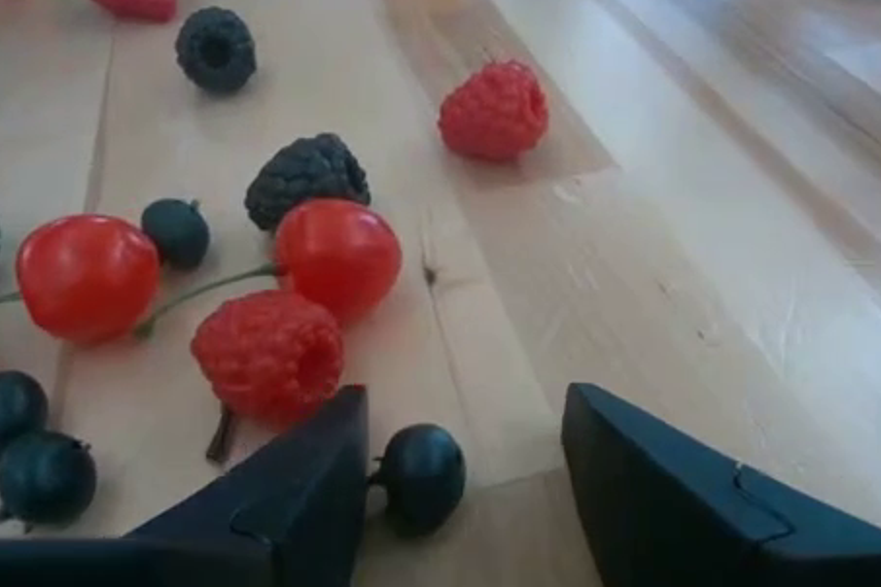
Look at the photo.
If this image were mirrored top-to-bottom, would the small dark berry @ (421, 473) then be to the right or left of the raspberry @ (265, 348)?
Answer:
right
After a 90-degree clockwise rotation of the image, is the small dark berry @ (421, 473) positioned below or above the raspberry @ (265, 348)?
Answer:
below
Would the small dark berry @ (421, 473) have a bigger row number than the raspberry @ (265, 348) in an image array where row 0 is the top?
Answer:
yes
